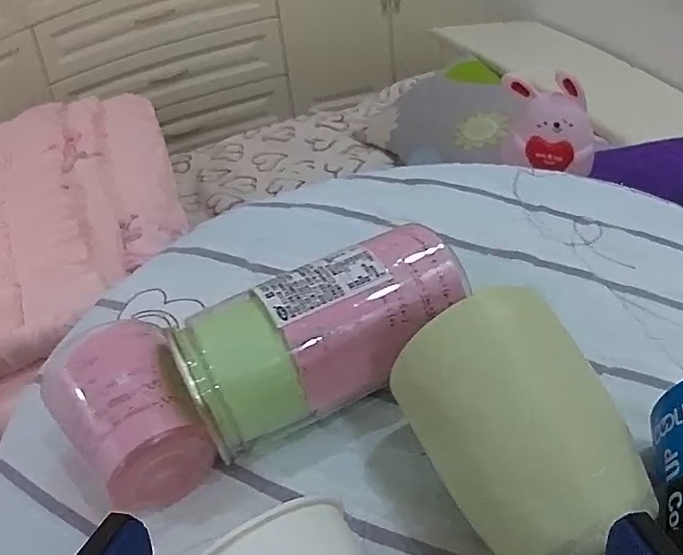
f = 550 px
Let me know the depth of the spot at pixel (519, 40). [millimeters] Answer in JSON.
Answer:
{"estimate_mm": 1448}
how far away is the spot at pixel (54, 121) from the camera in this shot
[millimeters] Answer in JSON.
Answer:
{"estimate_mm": 1143}
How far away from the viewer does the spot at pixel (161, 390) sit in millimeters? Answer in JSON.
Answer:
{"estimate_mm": 218}
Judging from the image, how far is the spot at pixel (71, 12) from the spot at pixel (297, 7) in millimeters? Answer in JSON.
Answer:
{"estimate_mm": 740}
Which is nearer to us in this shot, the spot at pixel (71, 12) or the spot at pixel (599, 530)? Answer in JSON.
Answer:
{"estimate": "spot at pixel (599, 530)"}
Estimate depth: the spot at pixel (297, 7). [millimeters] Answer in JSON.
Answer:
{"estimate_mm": 1708}
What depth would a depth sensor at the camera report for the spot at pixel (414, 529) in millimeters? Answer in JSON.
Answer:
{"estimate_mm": 210}
